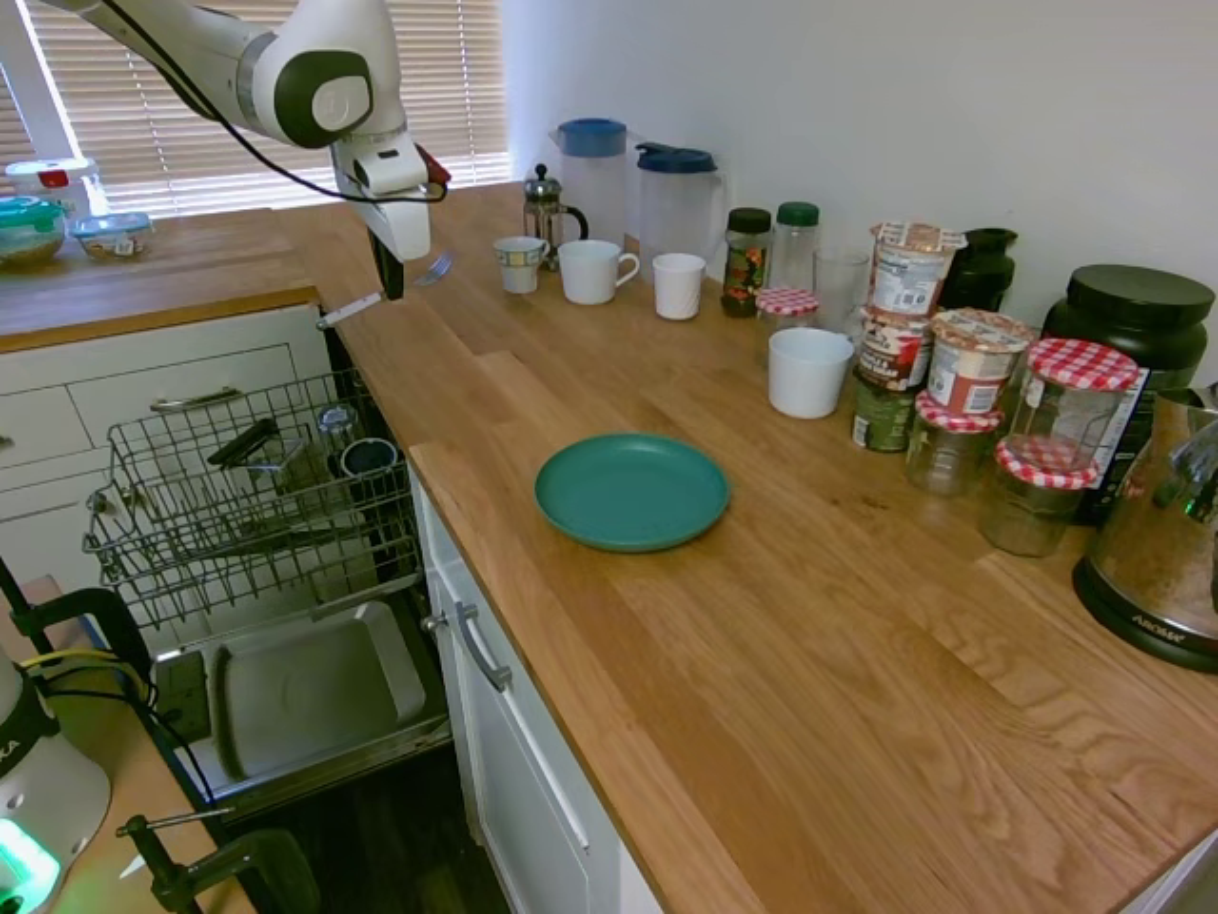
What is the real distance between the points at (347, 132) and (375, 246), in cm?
20.1
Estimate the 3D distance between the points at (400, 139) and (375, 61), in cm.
8.2
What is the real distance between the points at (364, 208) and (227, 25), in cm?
21.8
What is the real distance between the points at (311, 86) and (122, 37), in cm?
15.2
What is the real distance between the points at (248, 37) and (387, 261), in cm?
27.3
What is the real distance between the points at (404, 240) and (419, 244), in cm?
1.8
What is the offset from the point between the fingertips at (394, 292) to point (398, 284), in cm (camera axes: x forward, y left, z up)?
-1.7, -1.0, 0.6
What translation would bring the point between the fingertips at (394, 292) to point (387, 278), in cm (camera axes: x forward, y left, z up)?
-3.4, 0.0, 0.9
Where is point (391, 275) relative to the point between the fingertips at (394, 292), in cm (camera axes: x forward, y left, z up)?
-3.5, -0.6, 1.3
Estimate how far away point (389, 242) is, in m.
0.820
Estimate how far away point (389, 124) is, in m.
0.767
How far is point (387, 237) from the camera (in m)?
0.818
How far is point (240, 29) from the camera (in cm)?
67.2
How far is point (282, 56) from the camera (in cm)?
64.6
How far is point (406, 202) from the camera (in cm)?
77.8
